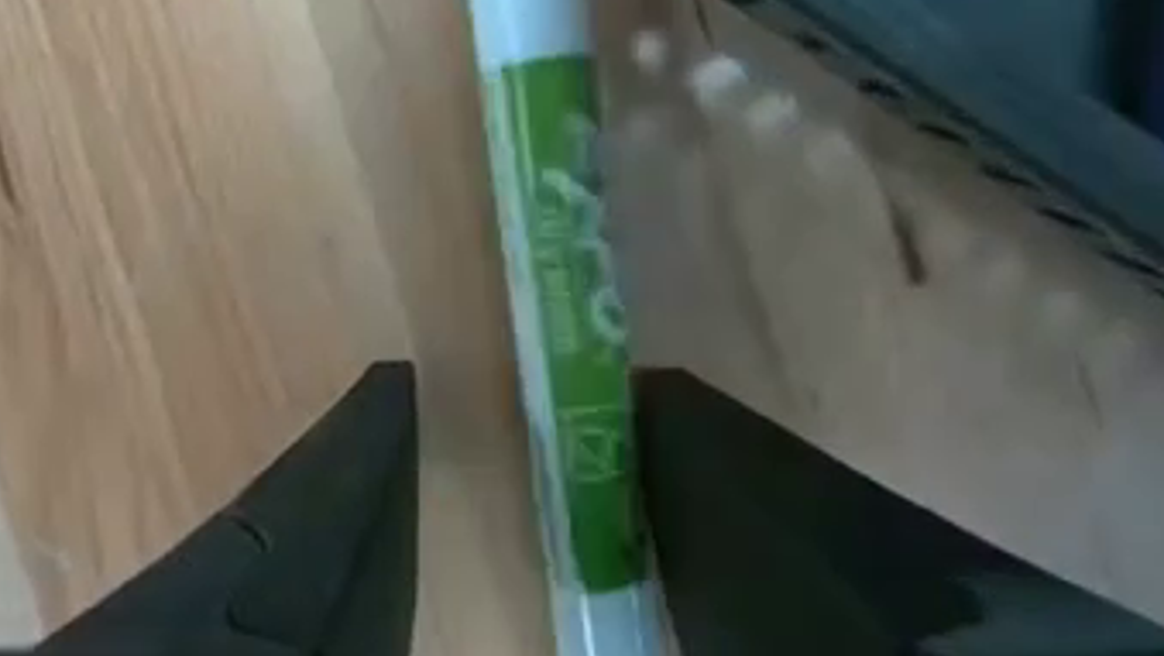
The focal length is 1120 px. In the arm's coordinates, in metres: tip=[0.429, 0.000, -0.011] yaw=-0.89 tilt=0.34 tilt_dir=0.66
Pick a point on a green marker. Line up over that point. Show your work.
Green marker: at (551, 279)
Going straight down, the gripper lands at: (532, 408)
Error right in the picture: about 0.000 m
Error up in the picture: about 0.013 m
Picture right, in the arm's axes = (cos(yaw), sin(yaw)) = (cos(-0.89), sin(-0.89)) = (0.629, -0.777)
Picture up, in the arm's axes = (-sin(yaw), cos(yaw)) = (0.777, 0.629)
Move = error right * picture right + error up * picture up = 0.000 * (0.629, -0.777) + 0.013 * (0.777, 0.629) = (0.010, 0.008) m
Goal = tip + move = (0.429, 0.000) + (0.010, 0.008) = (0.439, 0.008) m
Length of the move = sqrt(0.010^2 + 0.008^2) = 0.013 m
Lined up before moving (within 0.02 m)? 0.013 < 0.02, so yes
